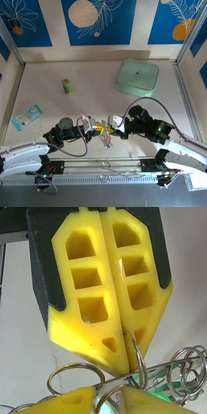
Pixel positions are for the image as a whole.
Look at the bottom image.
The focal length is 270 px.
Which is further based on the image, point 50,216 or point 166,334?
point 166,334

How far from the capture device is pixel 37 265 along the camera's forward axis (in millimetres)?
94

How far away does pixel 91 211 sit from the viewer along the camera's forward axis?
9.9 centimetres

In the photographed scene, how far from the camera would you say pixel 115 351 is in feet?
0.326

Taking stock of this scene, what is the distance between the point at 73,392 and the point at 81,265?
0.044 m

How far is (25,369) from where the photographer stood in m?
0.288

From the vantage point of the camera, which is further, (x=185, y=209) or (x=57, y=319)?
(x=185, y=209)

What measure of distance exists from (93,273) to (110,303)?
0.013 metres

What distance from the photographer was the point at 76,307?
95 mm

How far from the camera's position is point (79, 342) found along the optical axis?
0.318 feet

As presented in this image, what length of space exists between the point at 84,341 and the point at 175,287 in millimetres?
299

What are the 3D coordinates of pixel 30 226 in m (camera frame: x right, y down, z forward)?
(-0.026, -0.030, 0.092)

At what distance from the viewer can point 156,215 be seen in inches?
4.23

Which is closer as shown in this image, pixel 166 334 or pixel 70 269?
pixel 70 269

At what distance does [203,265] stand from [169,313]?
11.1cm

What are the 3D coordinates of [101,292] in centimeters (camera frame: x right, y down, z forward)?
(-0.1, -0.7, 9.8)

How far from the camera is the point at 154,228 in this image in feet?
0.350

